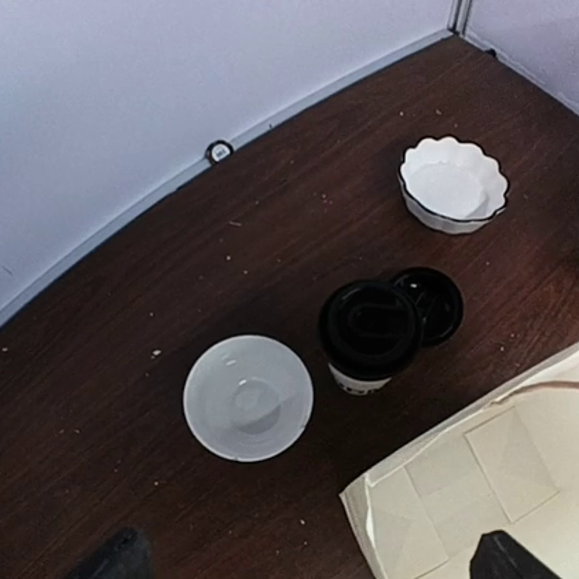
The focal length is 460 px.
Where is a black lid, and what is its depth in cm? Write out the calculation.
Pixel: (370, 321)
Edge pixels: (319, 330), (421, 330)
Size in the image = 421 - 319 = 102 px
Physical size ~ 8.3 cm
Depth = focal length * physical size / size in the image = 460 * 8.3 / 102 = 37.4 cm
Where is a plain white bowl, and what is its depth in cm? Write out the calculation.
Pixel: (248, 395)
Edge pixels: (203, 443), (293, 353)
Size in the image = sqrt((293 - 203)**2 + (443 - 353)**2) = 127 px
Physical size ~ 11.7 cm
Depth = focal length * physical size / size in the image = 460 * 11.7 / 127 = 42.4 cm
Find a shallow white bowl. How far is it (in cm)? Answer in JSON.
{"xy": [453, 186], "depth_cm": 56.0}
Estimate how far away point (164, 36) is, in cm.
43.3
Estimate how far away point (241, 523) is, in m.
0.420
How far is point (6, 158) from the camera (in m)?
0.402
